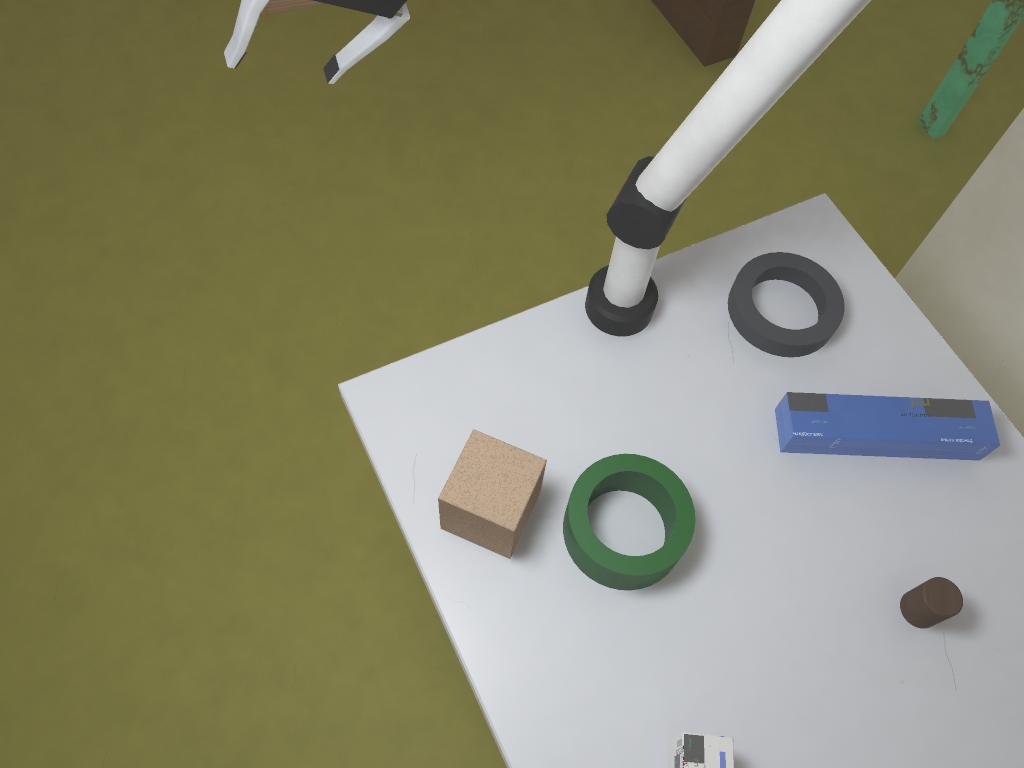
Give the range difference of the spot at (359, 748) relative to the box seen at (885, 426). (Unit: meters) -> How much farther the spot at (359, 748) is than the box seen at (885, 426) from the camera: 0.676 m.
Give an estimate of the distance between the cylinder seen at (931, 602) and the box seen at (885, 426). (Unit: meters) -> The Euclidean distance from the cylinder seen at (931, 602) to the box seen at (885, 426) measures 0.164 m.
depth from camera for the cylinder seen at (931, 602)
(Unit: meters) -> The picture puts the cylinder seen at (931, 602) at a depth of 0.725 m.
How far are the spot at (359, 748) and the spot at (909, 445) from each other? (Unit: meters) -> The spot at (359, 748) and the spot at (909, 445) are 1.076 m apart.
